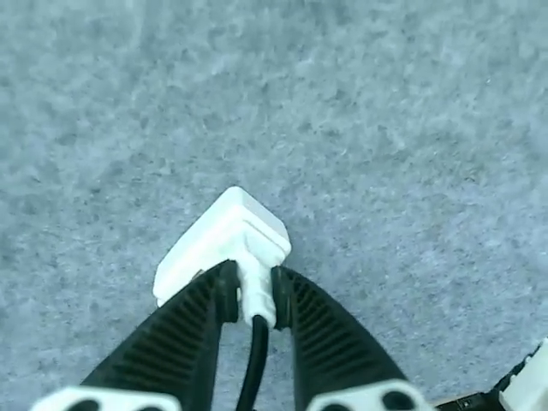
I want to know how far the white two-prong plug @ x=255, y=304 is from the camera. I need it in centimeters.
About 11.9 centimeters
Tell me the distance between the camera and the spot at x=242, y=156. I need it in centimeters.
About 10.4 centimeters
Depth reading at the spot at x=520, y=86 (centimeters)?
About 11.7 centimeters
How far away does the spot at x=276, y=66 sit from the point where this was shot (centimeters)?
About 9.4 centimeters
